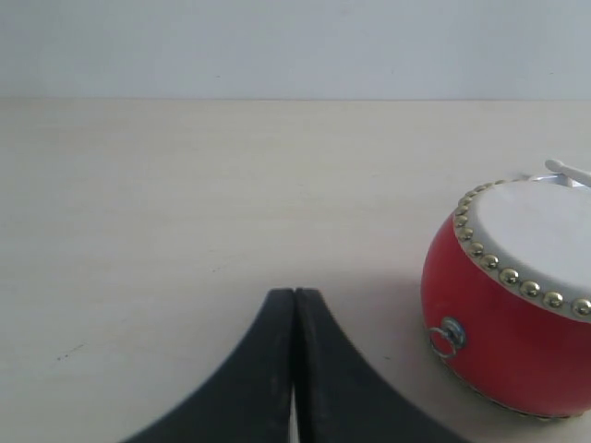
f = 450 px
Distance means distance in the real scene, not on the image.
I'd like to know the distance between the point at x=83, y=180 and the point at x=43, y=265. My estimate is 128mm.
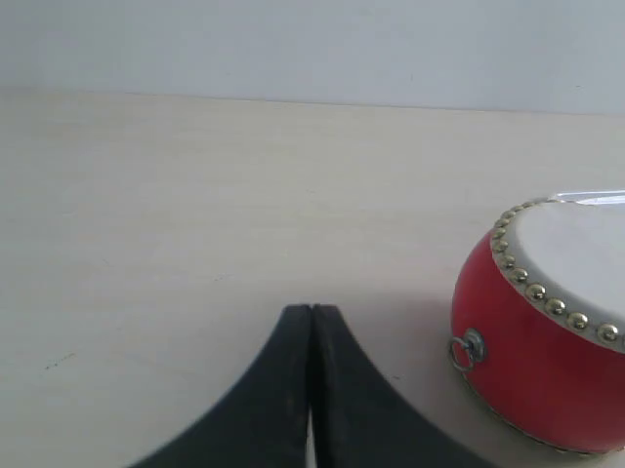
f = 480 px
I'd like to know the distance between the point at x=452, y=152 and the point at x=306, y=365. My estimate is 534mm.
